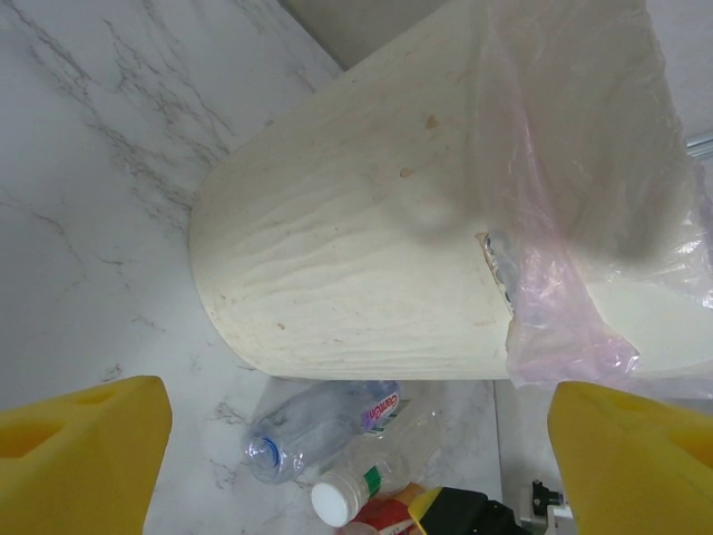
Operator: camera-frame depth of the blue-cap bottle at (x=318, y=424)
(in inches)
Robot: 13.5 inches
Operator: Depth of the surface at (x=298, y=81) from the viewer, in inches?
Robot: 19.2 inches
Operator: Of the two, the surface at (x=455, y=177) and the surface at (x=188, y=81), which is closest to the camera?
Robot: The surface at (x=455, y=177)
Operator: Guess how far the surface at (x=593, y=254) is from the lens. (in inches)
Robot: 6.5 inches
